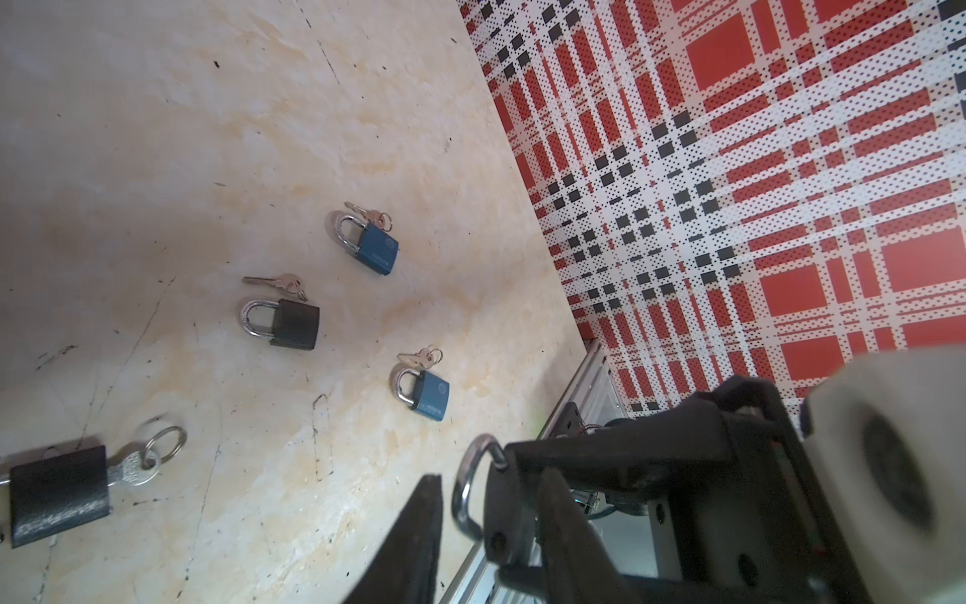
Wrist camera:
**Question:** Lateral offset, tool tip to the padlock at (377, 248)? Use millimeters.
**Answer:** About 103 mm to the left, I think.

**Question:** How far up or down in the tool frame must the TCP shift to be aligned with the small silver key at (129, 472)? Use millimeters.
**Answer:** Move 66 mm down.

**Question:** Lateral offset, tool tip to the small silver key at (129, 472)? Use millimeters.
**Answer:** About 185 mm to the left, I think.

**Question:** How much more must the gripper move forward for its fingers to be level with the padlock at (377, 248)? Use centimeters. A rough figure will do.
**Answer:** About 25 cm, forward only.

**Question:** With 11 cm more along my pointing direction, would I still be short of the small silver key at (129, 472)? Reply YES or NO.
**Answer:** NO.

